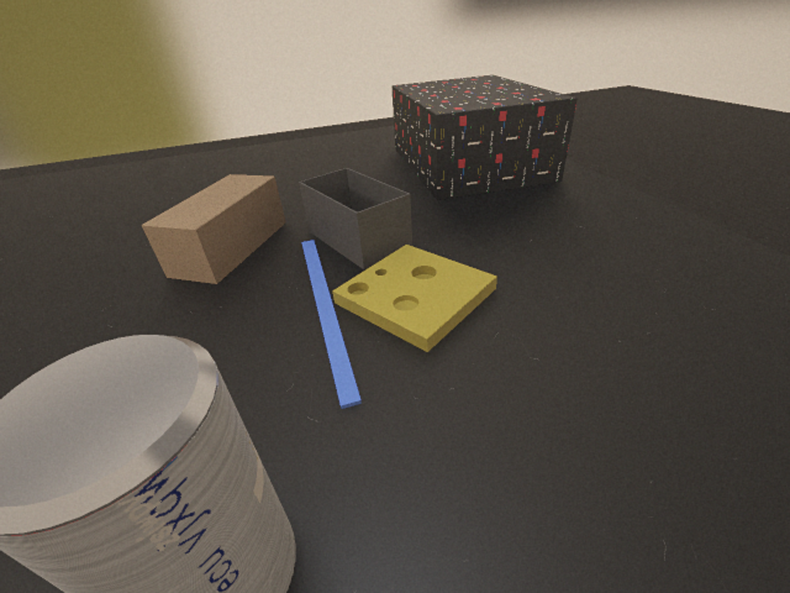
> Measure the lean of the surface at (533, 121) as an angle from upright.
about 0°
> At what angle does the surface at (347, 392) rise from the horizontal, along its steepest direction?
about 0°
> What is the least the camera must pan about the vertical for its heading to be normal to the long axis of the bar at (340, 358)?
about 73°
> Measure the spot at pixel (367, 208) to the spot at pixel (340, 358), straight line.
about 0.23 metres
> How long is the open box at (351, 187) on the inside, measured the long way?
about 0.11 metres
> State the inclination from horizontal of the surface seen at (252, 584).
about 90°
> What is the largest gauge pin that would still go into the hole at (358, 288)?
about 0.02 metres
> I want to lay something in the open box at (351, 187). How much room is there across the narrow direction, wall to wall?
about 0.06 metres
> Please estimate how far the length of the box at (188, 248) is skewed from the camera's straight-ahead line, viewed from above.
about 19°
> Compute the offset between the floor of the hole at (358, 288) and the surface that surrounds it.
about 0.01 metres
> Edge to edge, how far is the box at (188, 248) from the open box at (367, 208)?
about 0.04 metres
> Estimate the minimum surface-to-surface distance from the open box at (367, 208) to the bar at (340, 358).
about 0.01 metres
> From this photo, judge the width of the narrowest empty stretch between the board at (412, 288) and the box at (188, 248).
about 0.13 metres
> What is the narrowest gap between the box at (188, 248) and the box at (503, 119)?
about 0.20 metres
